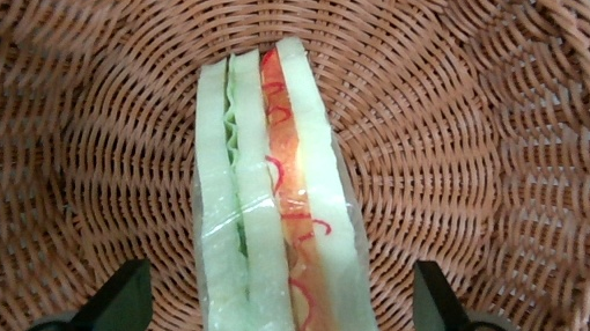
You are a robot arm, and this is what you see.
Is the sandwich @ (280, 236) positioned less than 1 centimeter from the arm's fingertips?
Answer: No
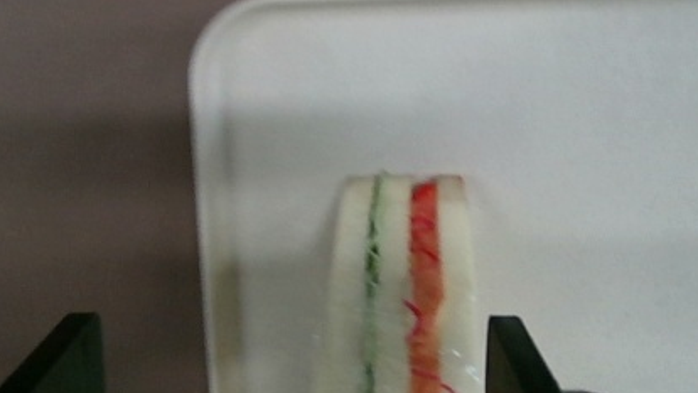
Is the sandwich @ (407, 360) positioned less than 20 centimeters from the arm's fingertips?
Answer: Yes
